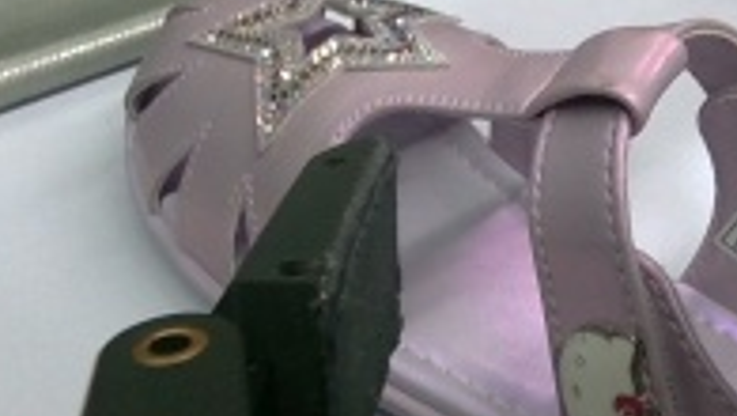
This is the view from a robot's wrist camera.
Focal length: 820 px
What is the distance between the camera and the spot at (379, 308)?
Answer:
9.1 cm.
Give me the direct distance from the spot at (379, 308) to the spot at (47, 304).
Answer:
Approximately 9.7 cm.
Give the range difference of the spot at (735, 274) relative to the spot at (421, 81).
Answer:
The spot at (735, 274) sits 2.2 cm further back.
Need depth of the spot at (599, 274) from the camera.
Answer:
8.7 cm from the camera.
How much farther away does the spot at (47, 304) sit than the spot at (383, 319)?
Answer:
Looks like 7.4 cm.
